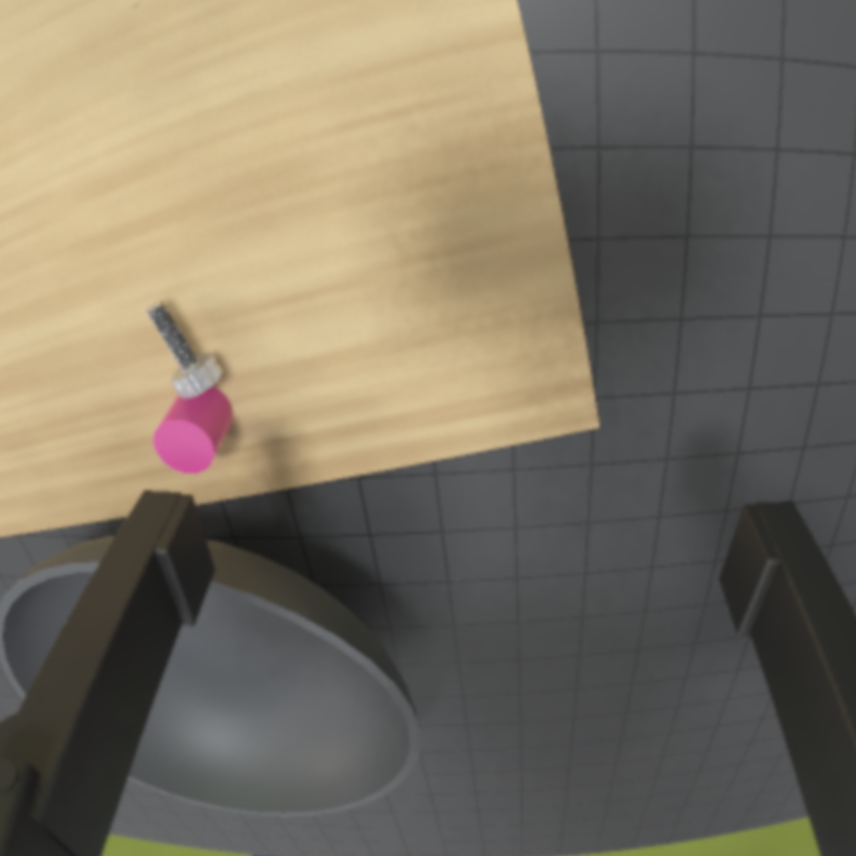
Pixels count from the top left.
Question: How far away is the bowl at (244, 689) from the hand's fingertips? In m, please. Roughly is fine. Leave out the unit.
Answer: 0.15

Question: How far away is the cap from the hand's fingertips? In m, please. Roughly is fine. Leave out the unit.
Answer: 0.07

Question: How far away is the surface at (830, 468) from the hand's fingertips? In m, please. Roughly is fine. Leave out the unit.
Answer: 0.12

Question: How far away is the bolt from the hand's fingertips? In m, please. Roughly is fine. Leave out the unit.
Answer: 0.08

